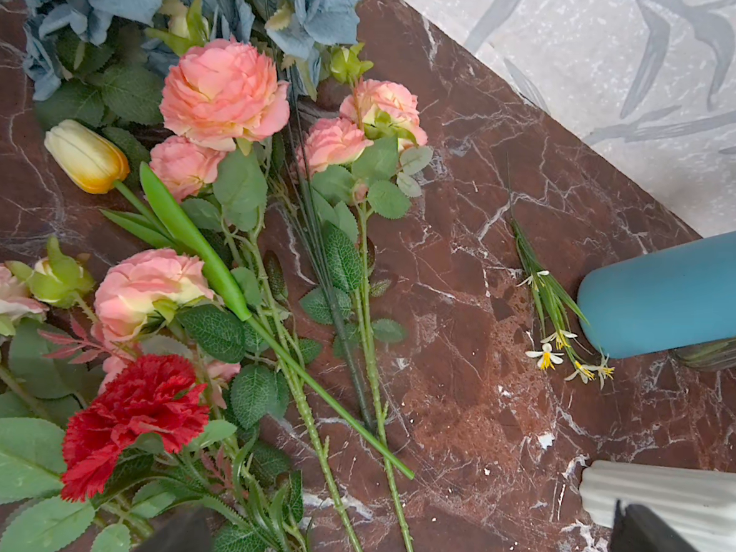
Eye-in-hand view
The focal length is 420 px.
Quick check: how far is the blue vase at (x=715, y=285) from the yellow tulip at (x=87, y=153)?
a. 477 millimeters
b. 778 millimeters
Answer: a. 477 millimeters
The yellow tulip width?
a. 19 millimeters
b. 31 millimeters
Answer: b. 31 millimeters
